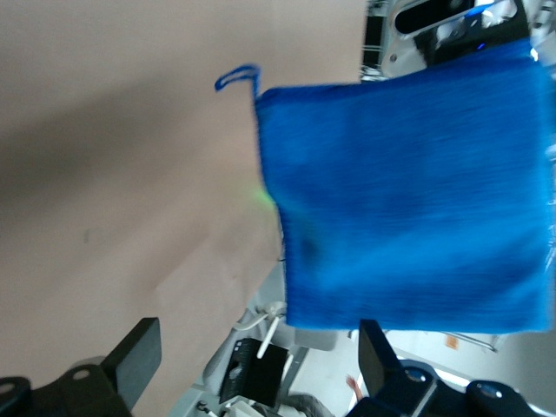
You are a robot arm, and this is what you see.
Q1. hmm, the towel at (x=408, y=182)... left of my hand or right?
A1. Right, judging by the image.

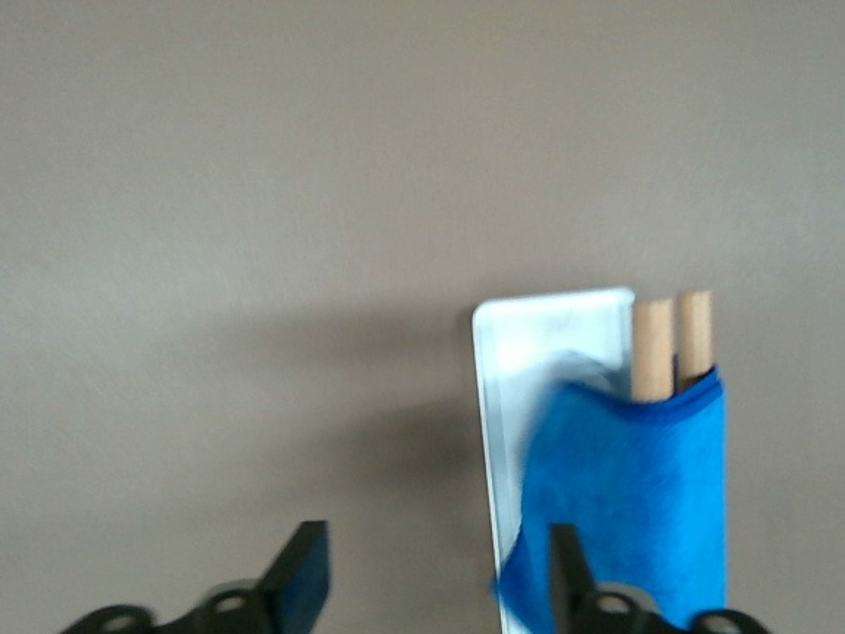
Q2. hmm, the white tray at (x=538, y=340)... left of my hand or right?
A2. Right, judging by the image.

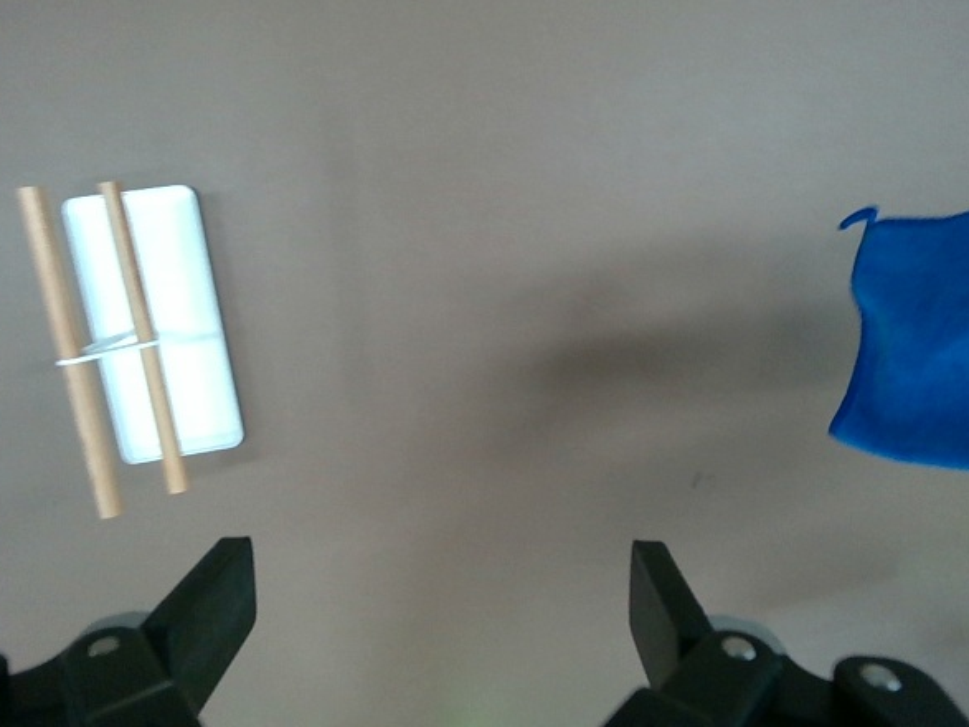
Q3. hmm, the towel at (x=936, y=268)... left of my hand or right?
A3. Right, judging by the image.

